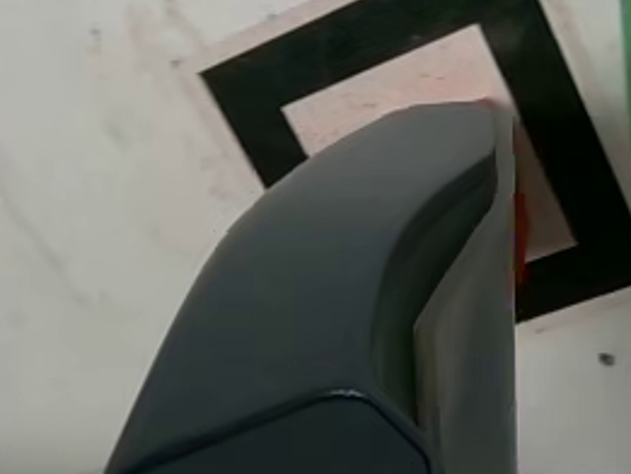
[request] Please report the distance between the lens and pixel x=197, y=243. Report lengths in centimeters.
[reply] 31.1 centimeters or so.
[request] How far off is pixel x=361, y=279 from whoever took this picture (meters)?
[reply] It's roughly 0.089 meters from the lens.
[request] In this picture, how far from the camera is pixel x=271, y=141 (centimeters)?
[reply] The depth is 28.5 centimeters.
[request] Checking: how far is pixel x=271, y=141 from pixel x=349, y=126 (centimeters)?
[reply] Roughly 2.5 centimeters in a straight line.
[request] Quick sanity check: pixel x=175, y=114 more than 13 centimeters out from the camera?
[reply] yes
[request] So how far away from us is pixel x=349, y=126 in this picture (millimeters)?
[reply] Depth: 276 millimeters.
